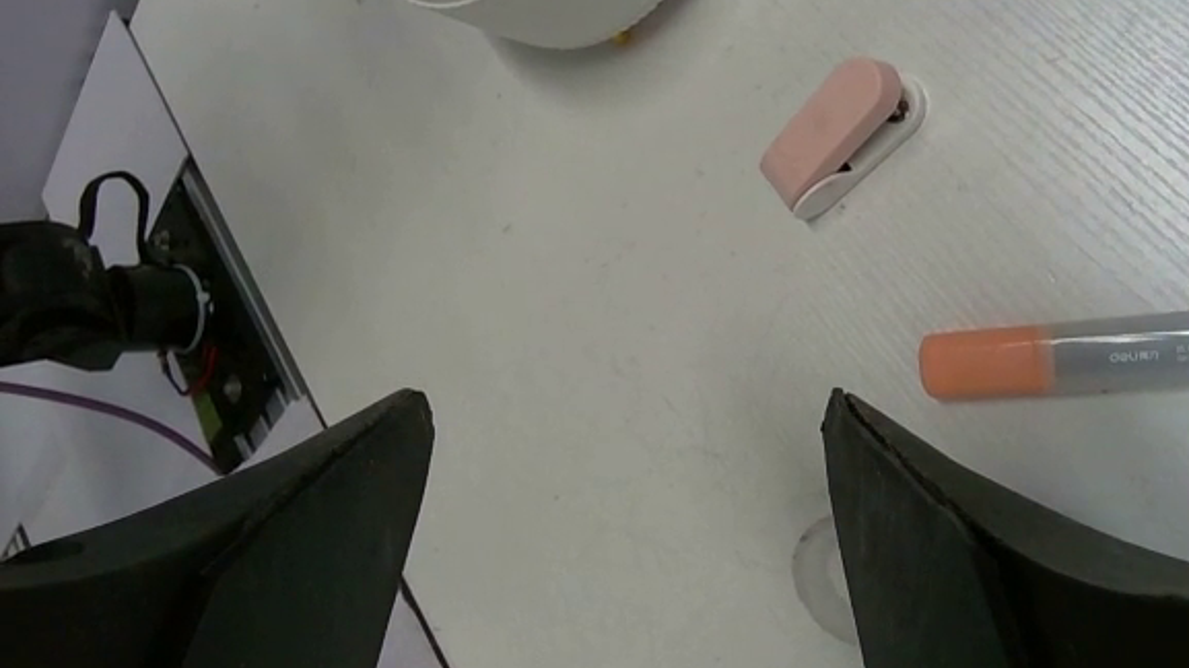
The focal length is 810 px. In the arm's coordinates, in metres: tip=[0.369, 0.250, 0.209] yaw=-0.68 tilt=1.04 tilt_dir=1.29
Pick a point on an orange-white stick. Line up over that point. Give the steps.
Orange-white stick: pixel (1124, 357)
Where the gripper would land: (923, 383)
Offset right in the picture ≈ 0.069 m
Offset up in the picture ≈ 0.011 m
Picture right, in the arm's axes = (cos(yaw), sin(yaw)) = (cos(-0.68), sin(-0.68)) = (0.778, -0.629)
Picture up, in the arm's axes = (-sin(yaw), cos(yaw)) = (0.629, 0.778)
Move = offset right × picture right + offset up × picture up = 0.069 × (0.778, -0.629) + 0.011 × (0.629, 0.778) = (0.061, -0.035) m
Goal = tip + move = (0.369, 0.250) + (0.061, -0.035) = (0.430, 0.215) m
Length of the move = √(0.061² + (-0.035)²) = 0.070 m
Already lined up (within 0.02 m)? 0.070 ≥ 0.02, so no
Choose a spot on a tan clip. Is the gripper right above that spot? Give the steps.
Tan clip: pixel (841, 137)
Where the gripper would land: (923, 383)
Offset right in the picture ≈ -0.017 m
Offset up in the picture ≈ 0.089 m
Picture right, in the arm's axes = (cos(yaw), sin(yaw)) = (cos(-0.68), sin(-0.68)) = (0.778, -0.629)
Picture up, in the arm's axes = (-sin(yaw), cos(yaw)) = (0.629, 0.778)
Move = offset right × picture right + offset up × picture up = -0.017 × (0.778, -0.629) + 0.089 × (0.629, 0.778) = (0.043, 0.080) m
Goal = tip + move = (0.369, 0.250) + (0.043, 0.080) = (0.412, 0.330) m
Length of the move = √(0.043² + 0.080²) = 0.091 m
Lined up (within 0.02 m)? 0.091 ≥ 0.02, so no
